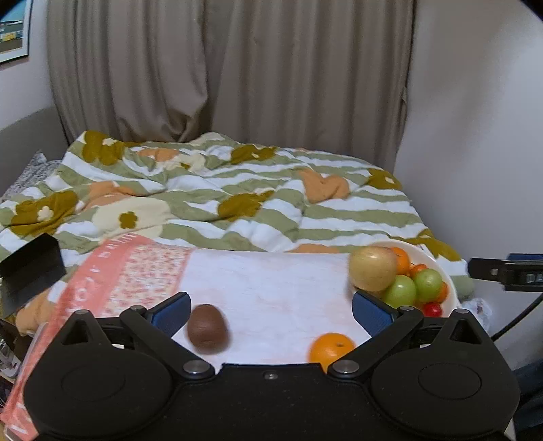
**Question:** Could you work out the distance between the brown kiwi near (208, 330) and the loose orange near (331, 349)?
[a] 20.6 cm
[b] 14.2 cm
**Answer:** [b] 14.2 cm

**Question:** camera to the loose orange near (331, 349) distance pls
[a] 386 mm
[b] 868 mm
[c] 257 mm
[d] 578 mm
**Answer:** [c] 257 mm

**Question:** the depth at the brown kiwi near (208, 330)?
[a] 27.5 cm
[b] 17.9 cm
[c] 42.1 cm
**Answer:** [a] 27.5 cm

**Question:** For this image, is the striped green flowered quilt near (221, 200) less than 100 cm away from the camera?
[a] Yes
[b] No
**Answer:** [a] Yes

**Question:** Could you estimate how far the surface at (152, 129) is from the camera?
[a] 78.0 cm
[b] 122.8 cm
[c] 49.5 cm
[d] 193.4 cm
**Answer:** [b] 122.8 cm

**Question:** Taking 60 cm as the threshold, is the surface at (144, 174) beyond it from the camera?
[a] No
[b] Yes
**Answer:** [b] Yes

